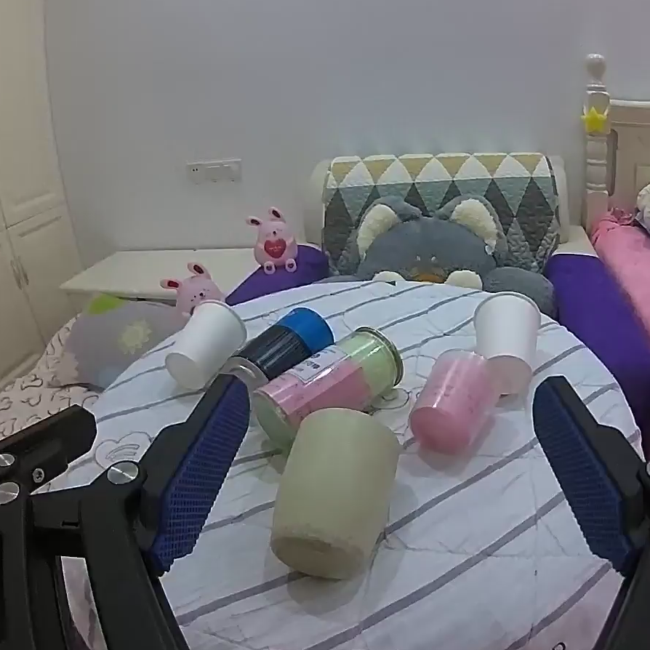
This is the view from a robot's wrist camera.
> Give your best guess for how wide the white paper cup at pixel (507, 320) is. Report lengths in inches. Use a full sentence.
Edge to edge, the white paper cup at pixel (507, 320) spans 2.2 in.
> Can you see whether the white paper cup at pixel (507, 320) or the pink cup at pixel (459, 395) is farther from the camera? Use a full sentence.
Of the pair the white paper cup at pixel (507, 320) and the pink cup at pixel (459, 395), the one farther out is the white paper cup.
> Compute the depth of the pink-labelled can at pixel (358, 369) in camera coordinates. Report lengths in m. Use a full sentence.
From the lens, the pink-labelled can at pixel (358, 369) is about 0.380 m away.
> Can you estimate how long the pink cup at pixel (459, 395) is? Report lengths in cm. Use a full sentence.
The physical length of the pink cup at pixel (459, 395) comes to roughly 8.6 cm.
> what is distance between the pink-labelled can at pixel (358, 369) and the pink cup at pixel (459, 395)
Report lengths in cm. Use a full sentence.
As the crow flies, the pink-labelled can at pixel (358, 369) to the pink cup at pixel (459, 395) is 9.4 cm.
